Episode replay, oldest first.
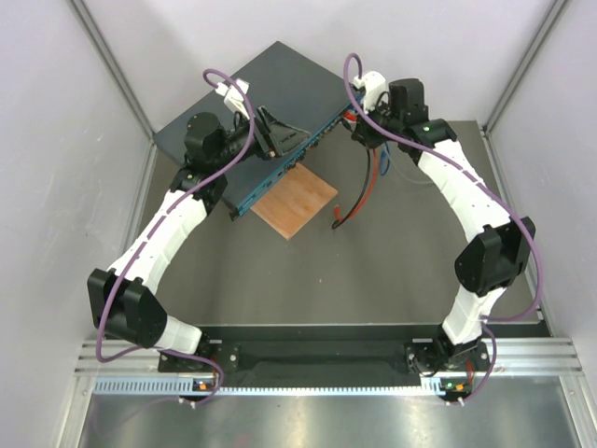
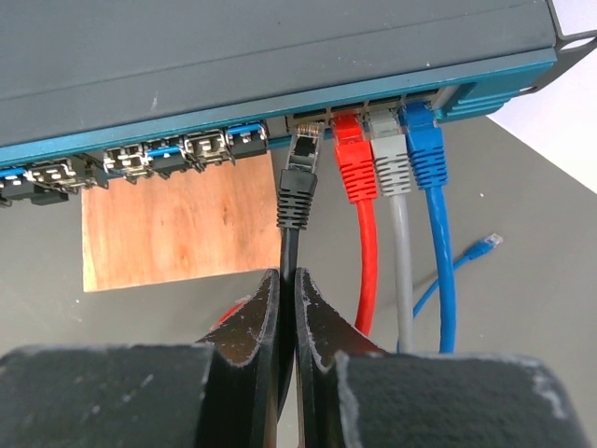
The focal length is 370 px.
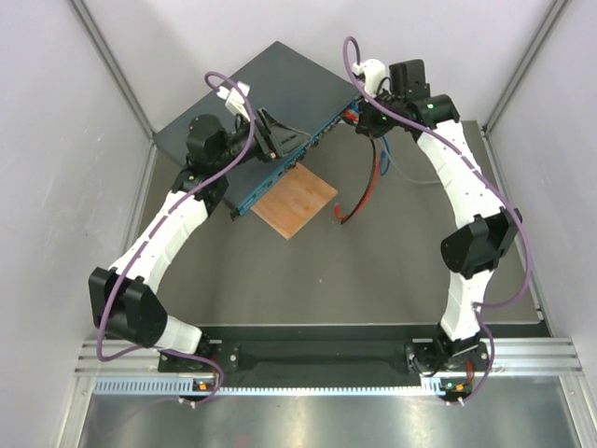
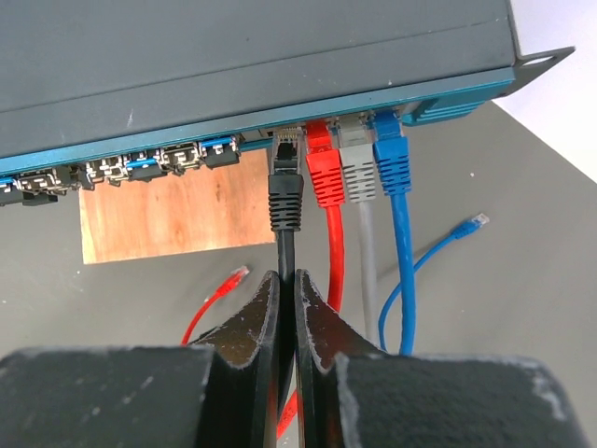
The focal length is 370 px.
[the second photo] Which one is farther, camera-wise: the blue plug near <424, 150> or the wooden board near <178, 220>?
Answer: The wooden board
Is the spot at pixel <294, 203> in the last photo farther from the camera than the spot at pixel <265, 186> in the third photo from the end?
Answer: No
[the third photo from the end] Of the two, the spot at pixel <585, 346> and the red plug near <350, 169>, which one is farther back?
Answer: The spot at pixel <585, 346>
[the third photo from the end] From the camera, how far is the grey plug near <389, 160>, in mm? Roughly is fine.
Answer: Around 139 mm
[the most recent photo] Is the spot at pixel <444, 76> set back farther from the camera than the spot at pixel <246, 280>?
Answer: No
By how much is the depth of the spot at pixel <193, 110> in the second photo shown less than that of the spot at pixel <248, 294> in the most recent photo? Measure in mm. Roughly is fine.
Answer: 304 mm
